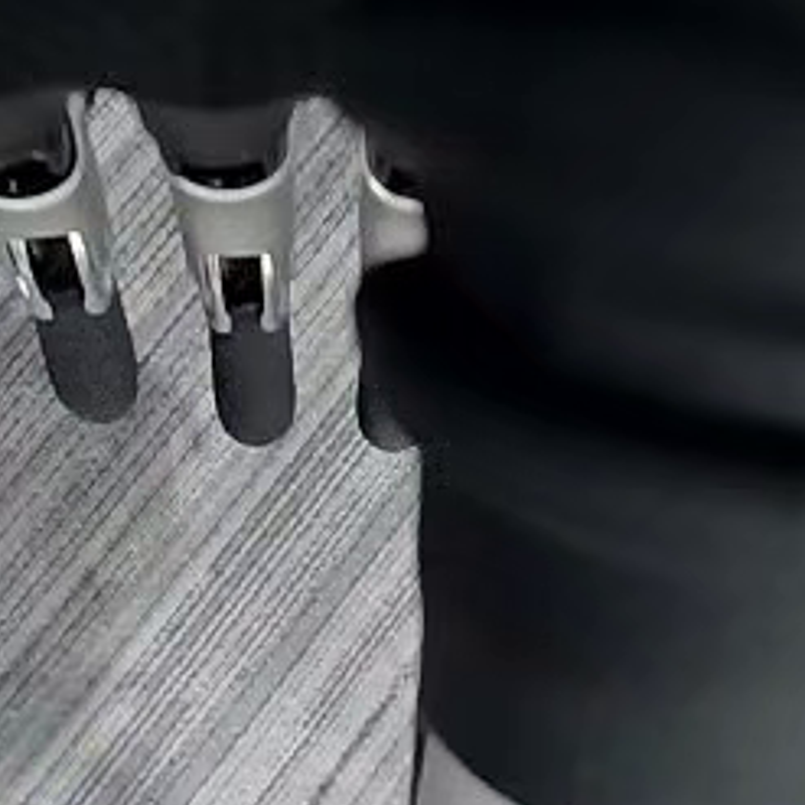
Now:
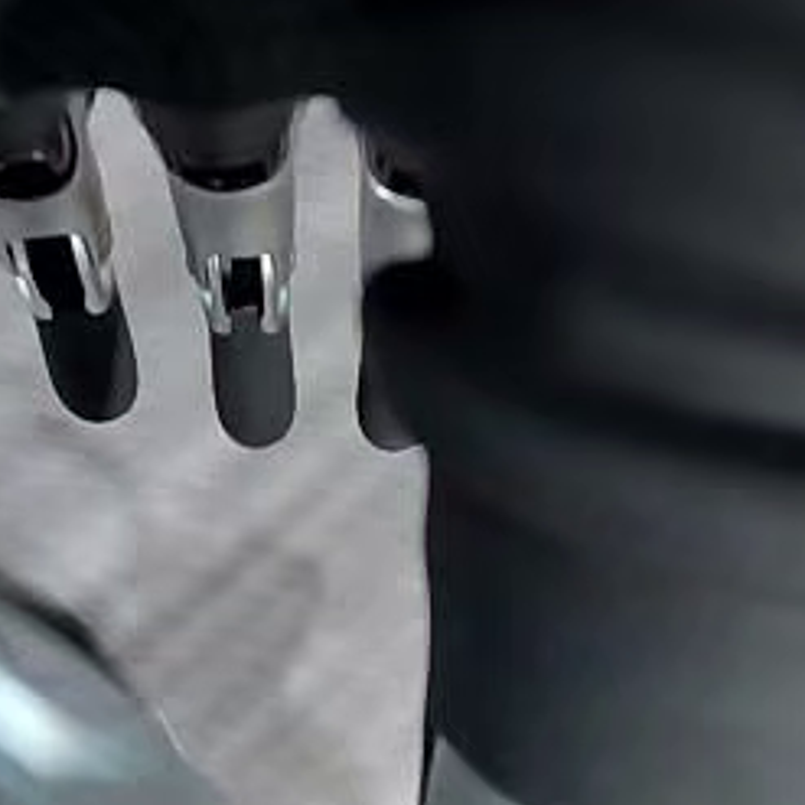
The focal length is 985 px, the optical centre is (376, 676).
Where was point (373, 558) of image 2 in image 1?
hidden
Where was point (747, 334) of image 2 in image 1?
on the gripper
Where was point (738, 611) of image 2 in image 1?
on the gripper
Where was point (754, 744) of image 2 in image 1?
on the gripper
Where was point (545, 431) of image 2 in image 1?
on the gripper
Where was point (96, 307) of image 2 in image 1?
on the gripper
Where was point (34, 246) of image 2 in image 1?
on the gripper
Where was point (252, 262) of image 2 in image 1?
on the gripper
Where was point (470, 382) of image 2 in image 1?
on the gripper
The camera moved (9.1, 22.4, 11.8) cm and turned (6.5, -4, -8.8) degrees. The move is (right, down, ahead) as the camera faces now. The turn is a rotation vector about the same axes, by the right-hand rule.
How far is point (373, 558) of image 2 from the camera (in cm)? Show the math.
Same point in image 1: hidden, so can't triangulate
Estimated depth ≈ 60.8 cm
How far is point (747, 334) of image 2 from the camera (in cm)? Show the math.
Same point in image 1: it moves with the camera, so can't triangulate
Estimated depth ≈ 6.2 cm
